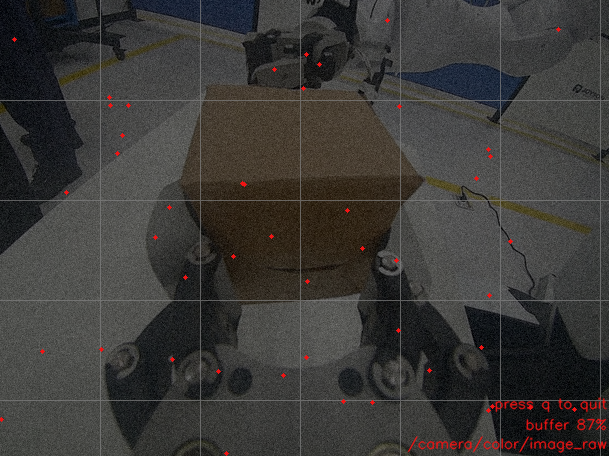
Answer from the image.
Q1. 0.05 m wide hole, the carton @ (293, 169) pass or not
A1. no

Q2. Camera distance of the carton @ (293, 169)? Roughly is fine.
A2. The distance from the camera to the carton @ (293, 169) comes out to 0.08 m.

